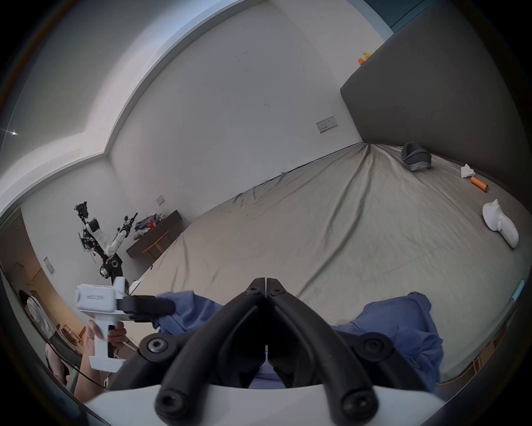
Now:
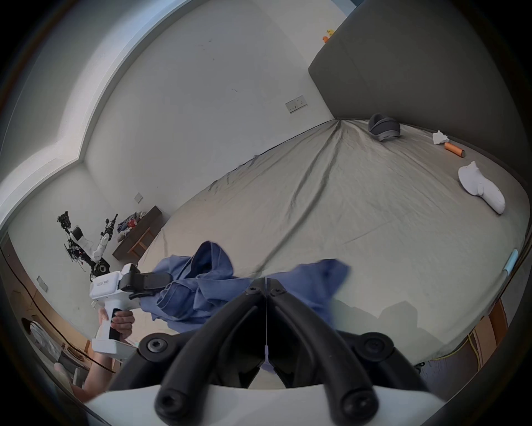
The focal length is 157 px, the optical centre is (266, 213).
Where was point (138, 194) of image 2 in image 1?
[160, 197]
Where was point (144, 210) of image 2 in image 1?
[164, 213]
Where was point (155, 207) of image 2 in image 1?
[176, 211]
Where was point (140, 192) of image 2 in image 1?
[163, 194]
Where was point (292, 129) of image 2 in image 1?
[321, 149]
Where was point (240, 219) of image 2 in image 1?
[272, 238]
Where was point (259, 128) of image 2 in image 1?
[288, 146]
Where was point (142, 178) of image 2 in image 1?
[166, 181]
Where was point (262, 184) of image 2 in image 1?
[293, 204]
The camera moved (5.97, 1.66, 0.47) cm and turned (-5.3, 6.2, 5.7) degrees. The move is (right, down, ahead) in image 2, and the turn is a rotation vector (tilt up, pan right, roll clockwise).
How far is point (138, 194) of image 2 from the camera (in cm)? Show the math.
In image 1: (160, 197)
Lens distortion: too large to triangulate
Depth by eye: about 168.9 cm
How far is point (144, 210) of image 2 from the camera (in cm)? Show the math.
In image 1: (164, 213)
Lens distortion: too large to triangulate
Depth by eye: about 183.1 cm
